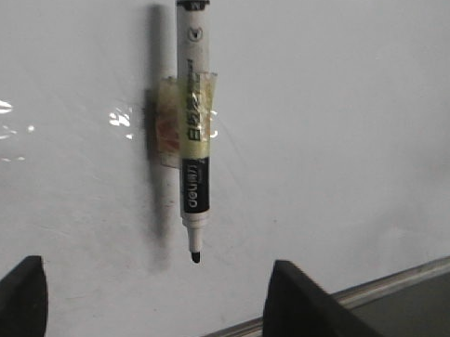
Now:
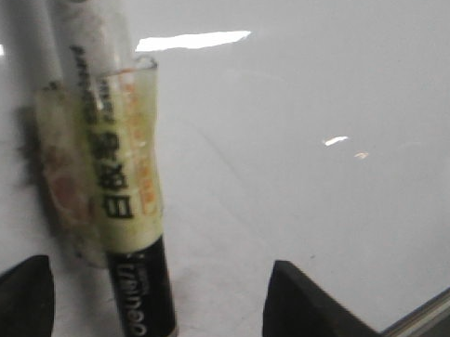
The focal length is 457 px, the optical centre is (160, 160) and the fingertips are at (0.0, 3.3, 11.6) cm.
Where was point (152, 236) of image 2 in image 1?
[207, 152]
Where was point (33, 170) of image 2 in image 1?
[146, 121]
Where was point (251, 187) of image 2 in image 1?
[244, 163]
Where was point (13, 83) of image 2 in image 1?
[146, 77]
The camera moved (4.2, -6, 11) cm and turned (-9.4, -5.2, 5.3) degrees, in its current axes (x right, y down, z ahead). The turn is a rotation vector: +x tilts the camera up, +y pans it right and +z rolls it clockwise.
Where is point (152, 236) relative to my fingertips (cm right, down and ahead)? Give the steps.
In image 1: (207, 152)
Lens distortion: small
With the camera's turn undone = (207, 152) rotated by (9.4, 5.2, -5.3) degrees = (246, 69)
Parallax in y = 69 - 236 = -167 px
Pixels from centre = 69 - 160 = -91 px
Depth = (focal length × move down - pixels from centre × move ahead) / parallax = (457 × (-6) - (-91) × 11) / (-167) = (-2742 - (-1001)) / (-167) = -1741 / (-167) = 10.4 cm
Right of the camera = (x - centre x) × depth / focal length = (152 - 160) × 10.4 / 457 = -0.2 cm
Down from the camera = (y - centre y) × depth / focal length = (236 - 160) × 10.4 / 457 = 1.7 cm
Offset = (right, down, depth) - fingertips = (-0.2, 1.7, 10.4) - (0.0, 3.3, 11.6) = (-0.2, -1.6, -1.2) cm
Is that point where the fingertips would close? no
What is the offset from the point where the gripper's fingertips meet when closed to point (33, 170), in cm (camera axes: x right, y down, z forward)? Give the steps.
In image 1: (146, 121)
Lens distortion: small
With the camera's turn undone = (146, 121) rotated by (9.4, 5.2, -5.3) degrees = (181, 43)
Parallax in x = 181 - 33 = 148 px
Pixels from centre = 181 - 160 = 21 px
Depth = (focal length × move right - pixels from centre × move ahead) / parallax = (457 × 4.2 - 21 × 11) / 148 = (1919.4 - 231) / 148 = 1688.4 / 148 = 11.4 cm
Right of the camera = (x - centre x) × depth / focal length = (33 - 160) × 11.4 / 457 = -3.2 cm
Down from the camera = (y - centre y) × depth / focal length = (170 - 160) × 11.4 / 457 = 0.2 cm
Offset = (right, down, depth) - fingertips = (-3.2, 0.2, 11.4) - (0.0, 3.3, 11.6) = (-3.2, -3.1, -0.2) cm
Is that point where the fingertips would close? no
